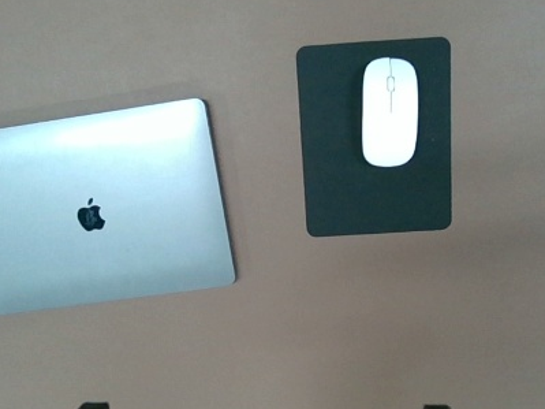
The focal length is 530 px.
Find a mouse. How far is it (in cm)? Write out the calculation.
Position in the image: (391, 92)
Endpoints: (389, 58), (389, 166)
Size in pixels = 166 - 58 = 108 px
Physical size: about 11.2 cm
Depth = focal length * physical size / size in pixels = 530 * 11.2 / 108 = 55.0 cm
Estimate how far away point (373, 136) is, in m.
0.561
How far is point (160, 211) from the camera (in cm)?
59.8
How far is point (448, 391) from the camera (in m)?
0.650
